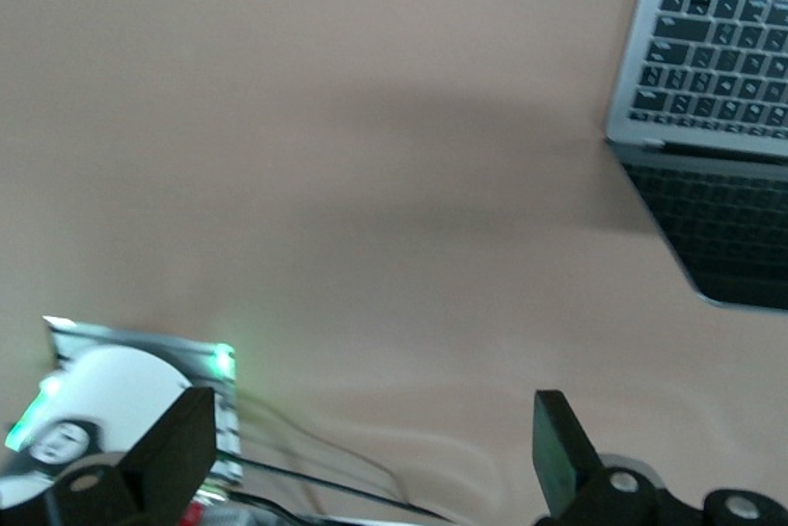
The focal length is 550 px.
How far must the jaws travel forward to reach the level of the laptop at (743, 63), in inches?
9.9
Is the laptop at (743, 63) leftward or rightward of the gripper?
right
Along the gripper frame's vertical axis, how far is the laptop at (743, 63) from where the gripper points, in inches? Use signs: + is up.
5.5
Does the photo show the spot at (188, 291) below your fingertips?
no
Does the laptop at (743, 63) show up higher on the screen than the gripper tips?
yes
